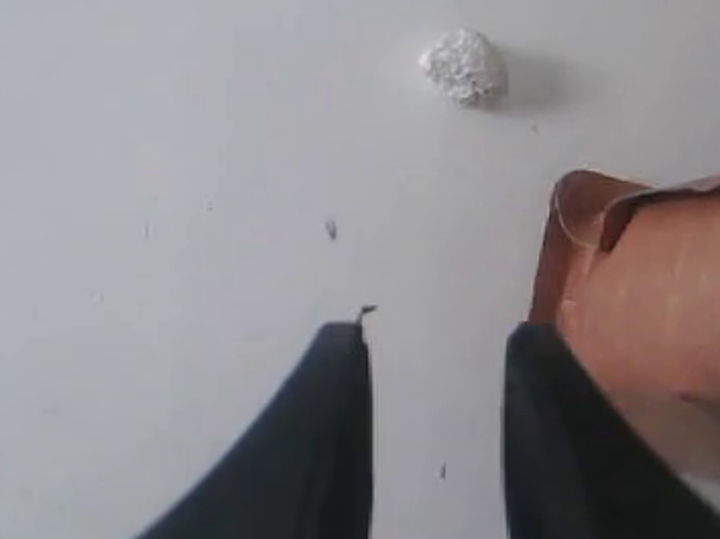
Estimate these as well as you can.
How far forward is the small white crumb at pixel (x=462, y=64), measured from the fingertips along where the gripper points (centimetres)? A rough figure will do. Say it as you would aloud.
Thirteen centimetres.

